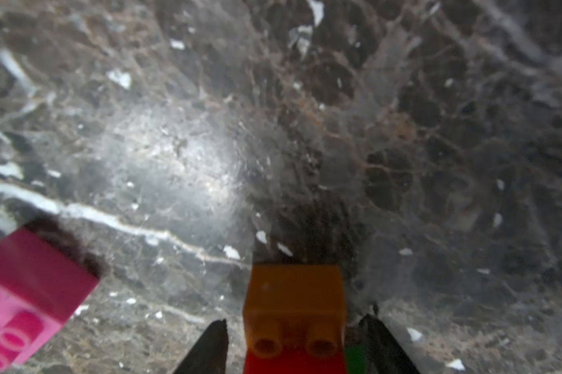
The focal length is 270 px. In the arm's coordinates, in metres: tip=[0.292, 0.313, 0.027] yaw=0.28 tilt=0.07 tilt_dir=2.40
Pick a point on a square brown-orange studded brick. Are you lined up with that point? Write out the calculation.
Square brown-orange studded brick: at (295, 291)
Spot straight below the gripper: (292, 334)
Gap right in the image ≈ 0.001 m
Gap up in the image ≈ 0.019 m
Image right, in the arm's axes = (cos(yaw), sin(yaw)) = (cos(0.28), sin(0.28)) = (0.961, 0.276)
Image up, in the arm's axes = (-sin(yaw), cos(yaw)) = (-0.276, 0.961)
Move = gap right × image right + gap up × image up = 0.001 × (0.961, 0.276) + 0.019 × (-0.276, 0.961) = (-0.004, 0.019) m
Target = tip + move = (0.292, 0.313) + (-0.004, 0.019) = (0.288, 0.332) m
Length of the move = √((-0.004)² + 0.019²) = 0.019 m
Lined up (within 0.02 m)? 0.019 < 0.02, so yes
